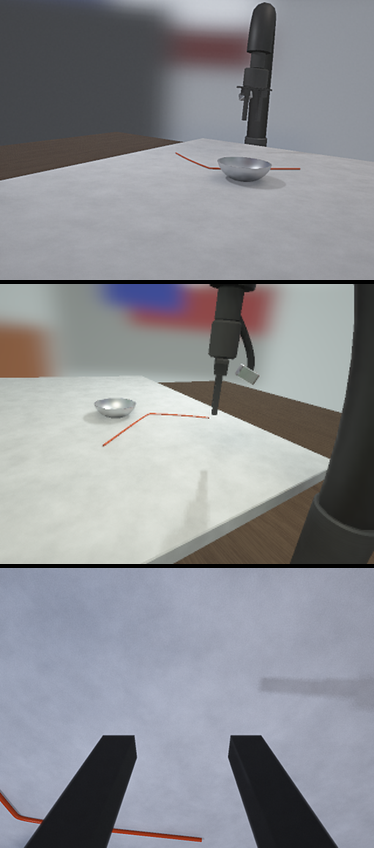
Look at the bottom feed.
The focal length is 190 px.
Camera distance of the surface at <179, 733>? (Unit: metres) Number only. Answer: 0.204
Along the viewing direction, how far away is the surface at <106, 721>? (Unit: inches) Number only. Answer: 7.9
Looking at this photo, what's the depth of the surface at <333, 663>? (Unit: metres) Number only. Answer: 0.170
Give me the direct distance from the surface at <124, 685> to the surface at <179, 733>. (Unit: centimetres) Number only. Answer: 7.4
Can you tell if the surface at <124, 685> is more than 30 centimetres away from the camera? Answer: No.
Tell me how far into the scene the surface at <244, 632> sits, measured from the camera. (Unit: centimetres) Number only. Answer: 16.2
